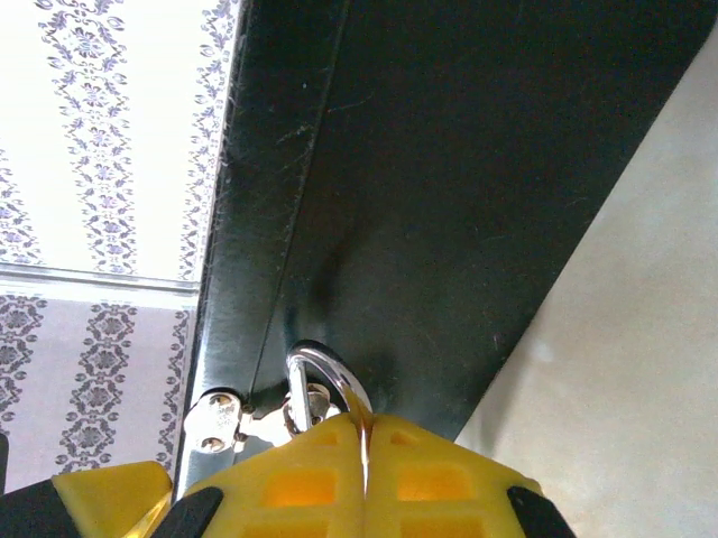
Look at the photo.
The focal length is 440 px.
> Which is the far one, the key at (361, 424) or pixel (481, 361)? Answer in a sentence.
Ranking the key at (361, 424) and pixel (481, 361) by depth, the farther comes out as pixel (481, 361).
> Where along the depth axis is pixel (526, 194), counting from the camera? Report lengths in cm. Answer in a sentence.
From the lens, pixel (526, 194) is about 9.5 centimeters away.
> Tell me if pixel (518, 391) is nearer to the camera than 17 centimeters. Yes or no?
Yes.
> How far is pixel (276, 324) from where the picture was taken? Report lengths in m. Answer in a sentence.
Along the camera's viewing axis, pixel (276, 324) is 0.096 meters out.
